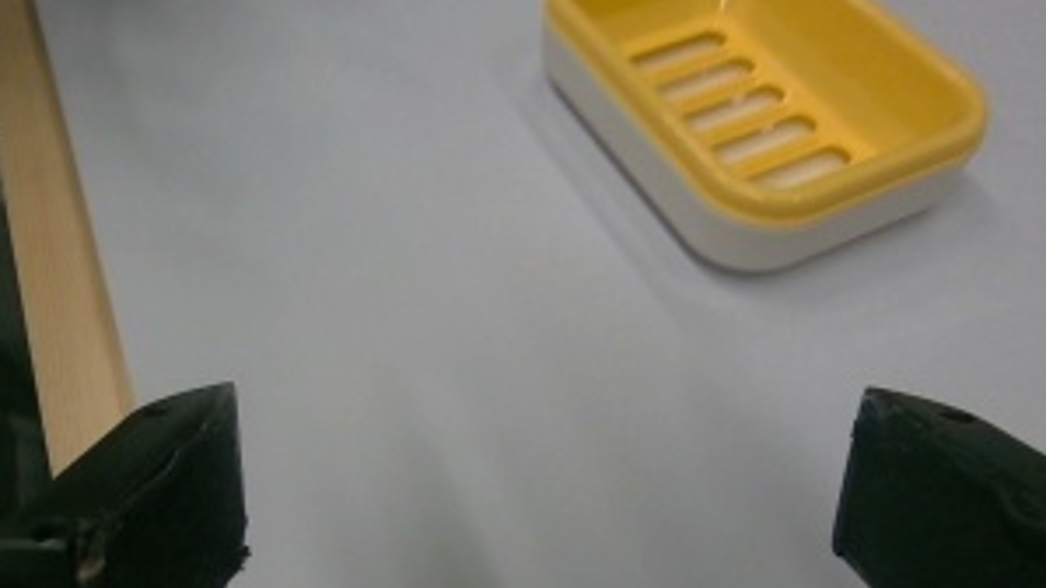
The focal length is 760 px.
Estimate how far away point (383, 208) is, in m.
0.26
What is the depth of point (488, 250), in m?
0.25
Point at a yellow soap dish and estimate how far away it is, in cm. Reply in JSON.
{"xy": [778, 106], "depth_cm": 25.9}
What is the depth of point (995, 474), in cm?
7.1
